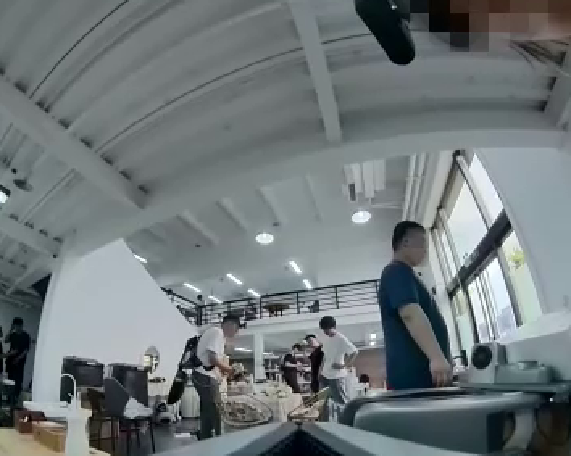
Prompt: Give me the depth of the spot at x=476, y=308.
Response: 3.84 m

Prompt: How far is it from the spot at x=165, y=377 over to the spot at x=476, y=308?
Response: 6.56 m

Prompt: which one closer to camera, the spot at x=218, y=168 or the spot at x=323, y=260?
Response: The spot at x=218, y=168

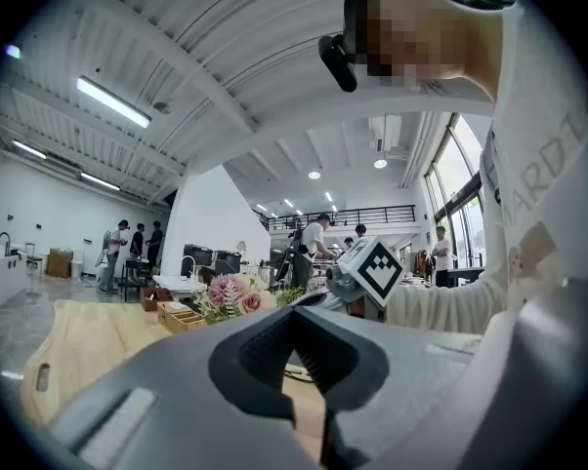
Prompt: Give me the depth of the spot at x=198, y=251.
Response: 2.53 m

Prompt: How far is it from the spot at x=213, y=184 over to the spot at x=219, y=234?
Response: 1.27 m

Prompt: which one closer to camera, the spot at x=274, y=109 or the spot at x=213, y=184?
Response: The spot at x=274, y=109

